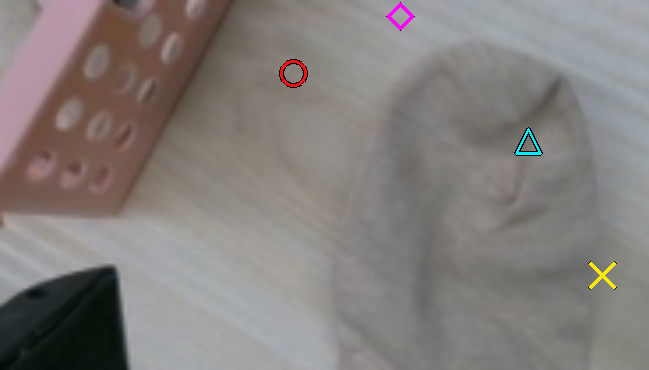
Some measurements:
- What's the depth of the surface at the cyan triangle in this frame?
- about 7.9 inches
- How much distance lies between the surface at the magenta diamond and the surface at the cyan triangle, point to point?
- about 2.3 inches
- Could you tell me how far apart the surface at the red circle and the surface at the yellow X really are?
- about 4.7 inches
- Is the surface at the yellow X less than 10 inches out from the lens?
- yes
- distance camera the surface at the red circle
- about 8.6 inches
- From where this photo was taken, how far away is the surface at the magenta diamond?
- about 8.4 inches
